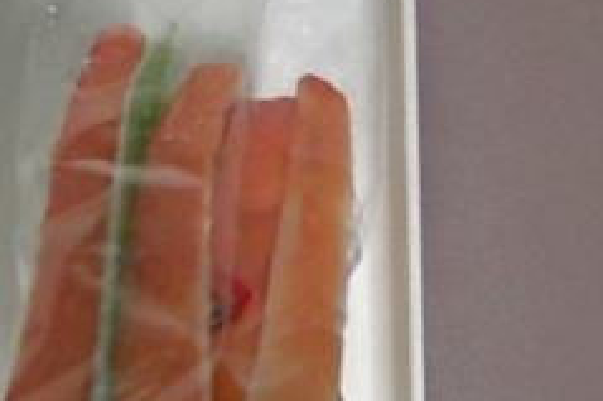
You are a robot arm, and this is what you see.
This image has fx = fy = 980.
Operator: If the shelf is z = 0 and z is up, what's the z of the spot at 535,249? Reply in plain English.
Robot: Its height is 0.0 cm.
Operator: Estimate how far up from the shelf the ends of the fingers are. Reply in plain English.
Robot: The tips are 8.5 cm up.
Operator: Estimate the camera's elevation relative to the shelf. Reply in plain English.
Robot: The camera is at 23.5 cm.
